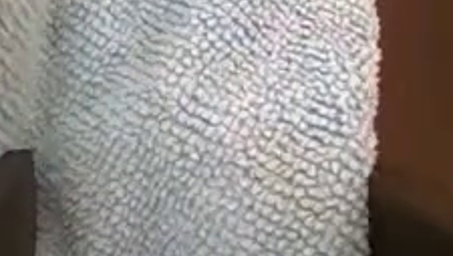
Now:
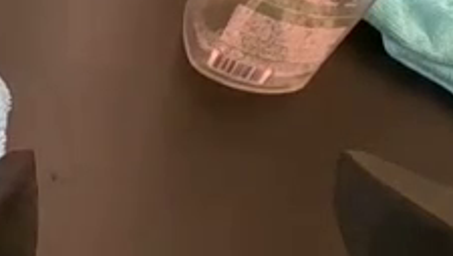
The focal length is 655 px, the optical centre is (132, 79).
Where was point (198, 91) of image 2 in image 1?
out of view
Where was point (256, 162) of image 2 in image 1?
out of view
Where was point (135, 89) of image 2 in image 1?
out of view
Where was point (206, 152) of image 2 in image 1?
out of view
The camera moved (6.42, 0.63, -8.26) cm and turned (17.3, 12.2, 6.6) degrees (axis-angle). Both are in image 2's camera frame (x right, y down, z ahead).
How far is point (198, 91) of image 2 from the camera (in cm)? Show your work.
In image 1: out of view, so can't triangulate
Depth by eye: about 35.0 cm
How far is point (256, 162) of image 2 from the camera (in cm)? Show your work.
In image 1: out of view, so can't triangulate
Depth by eye: about 33.6 cm
